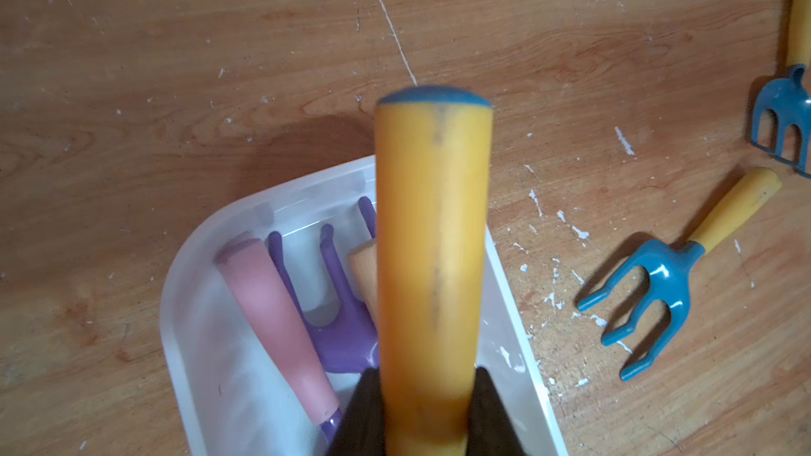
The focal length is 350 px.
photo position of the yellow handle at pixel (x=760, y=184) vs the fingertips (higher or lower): Higher
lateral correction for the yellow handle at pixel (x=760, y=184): Right 11.6 in
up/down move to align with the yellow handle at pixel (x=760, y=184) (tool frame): Down 2.0 in
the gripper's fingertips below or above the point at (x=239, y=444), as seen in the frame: Above
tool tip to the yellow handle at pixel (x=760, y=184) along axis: 8.3 in
